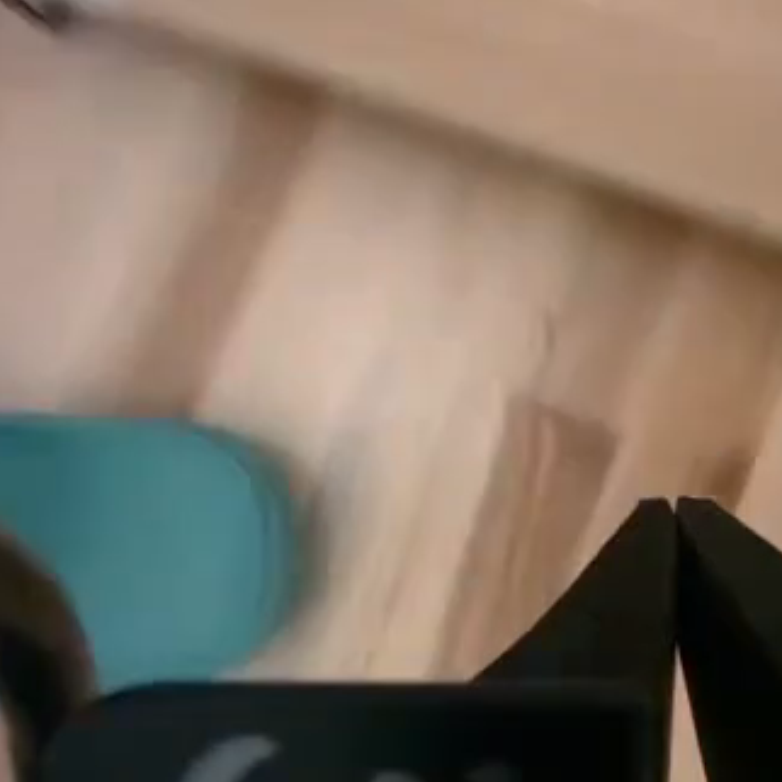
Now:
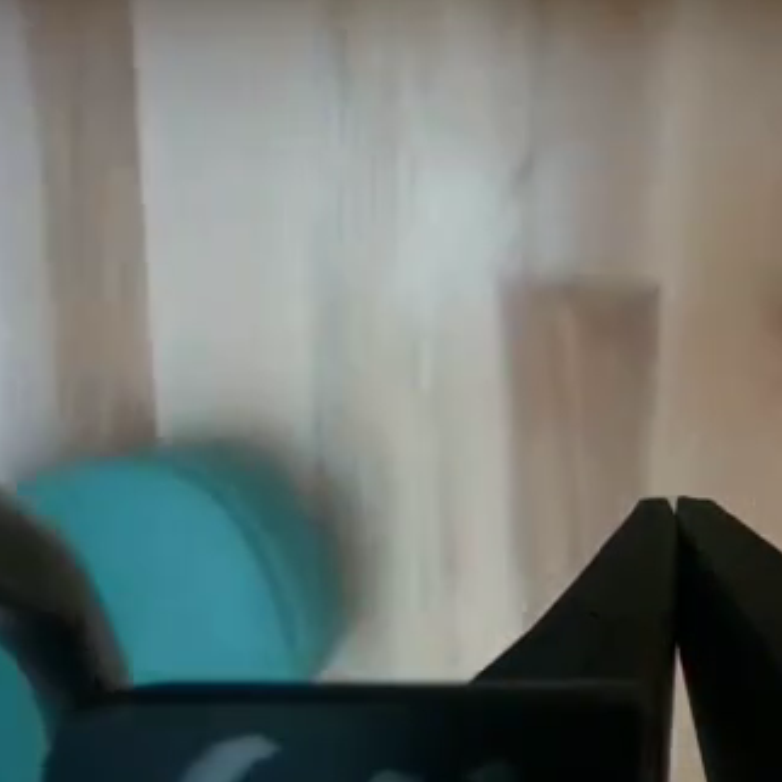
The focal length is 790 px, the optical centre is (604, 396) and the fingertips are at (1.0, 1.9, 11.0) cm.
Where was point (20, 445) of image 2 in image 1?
[80, 392]
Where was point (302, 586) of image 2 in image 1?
[280, 571]
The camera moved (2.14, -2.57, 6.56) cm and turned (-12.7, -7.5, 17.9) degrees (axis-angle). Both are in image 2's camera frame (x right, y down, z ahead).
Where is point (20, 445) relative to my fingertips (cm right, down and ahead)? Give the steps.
In image 1: (80, 392)
Lens distortion: small
Corrected for the turn = (80, 392) rotated by (12.7, 7.5, -17.9) degrees = (211, 360)
Parallax in x = 211 - 20 = 191 px
Pixels from centre = 211 - 604 = -393 px
Depth = (focal length * move right - pixels from centre * move ahead) / parallax = (790 * 2.14 - (-393) * 6.56) / 191 = (1690.6 - (-2578.08)) / 191 = 4268.68 / 191 = 22.3 cm
Right of the camera ~ -16.7 cm
Down from the camera ~ 1.4 cm
From the fingertips = (right, down, depth) - fingertips = (-16.7, 1.4, 22.3) - (1.0, 1.9, 11.0) = (-17.7, -0.5, 11.3) cm
Between the fingers? no
